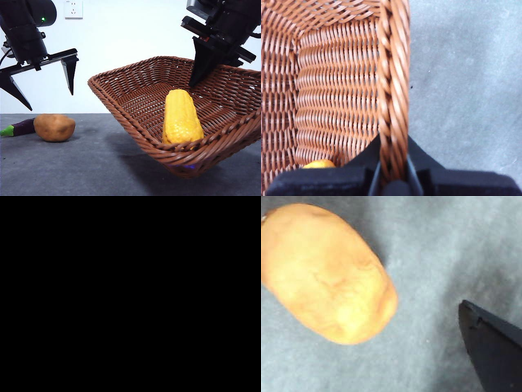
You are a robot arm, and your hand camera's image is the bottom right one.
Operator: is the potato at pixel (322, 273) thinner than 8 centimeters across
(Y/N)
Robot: Y
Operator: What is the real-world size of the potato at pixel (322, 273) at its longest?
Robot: approx. 9.1 centimeters
